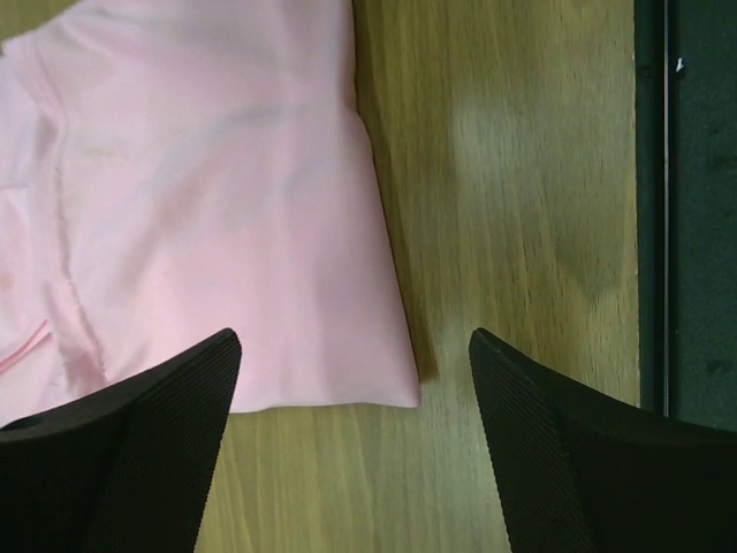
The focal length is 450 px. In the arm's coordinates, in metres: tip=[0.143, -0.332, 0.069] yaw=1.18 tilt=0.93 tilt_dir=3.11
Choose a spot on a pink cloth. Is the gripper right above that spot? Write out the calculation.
Pink cloth: pixel (190, 192)
Where the gripper would land: (403, 323)
Offset right in the image ≈ -0.120 m
Offset up in the image ≈ 0.064 m
Image right, in the arm's axes = (cos(yaw), sin(yaw)) = (cos(1.18), sin(1.18)) = (0.381, 0.925)
Image up, in the arm's axes = (-sin(yaw), cos(yaw)) = (-0.925, 0.381)
Move = offset right × image right + offset up × image up = -0.120 × (0.381, 0.925) + 0.064 × (-0.925, 0.381) = (-0.105, -0.087) m
New position = tip + move = (0.143, -0.332) + (-0.105, -0.087) = (0.038, -0.419) m
Length of the move = √((-0.105)² + (-0.087)²) = 0.136 m
Lined up (within 0.02 m)? 0.136 ≥ 0.02, so no
